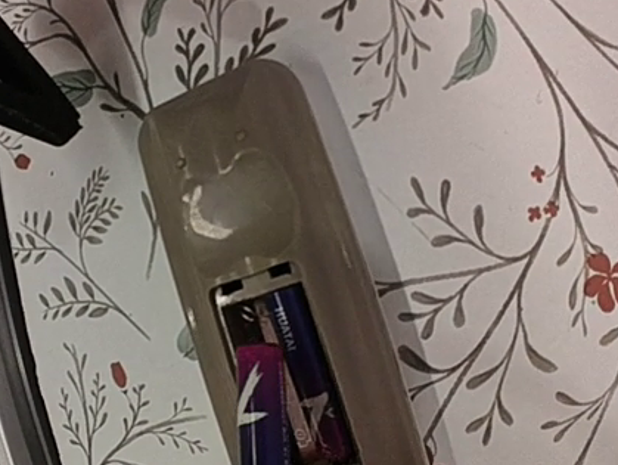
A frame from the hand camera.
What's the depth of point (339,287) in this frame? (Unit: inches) 4.5 in
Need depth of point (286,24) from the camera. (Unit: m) 0.143 m
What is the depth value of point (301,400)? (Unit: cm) 11.3 cm
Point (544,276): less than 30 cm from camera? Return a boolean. True
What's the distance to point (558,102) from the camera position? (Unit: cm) 12.3 cm
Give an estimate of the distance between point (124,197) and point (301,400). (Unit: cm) 8.6 cm
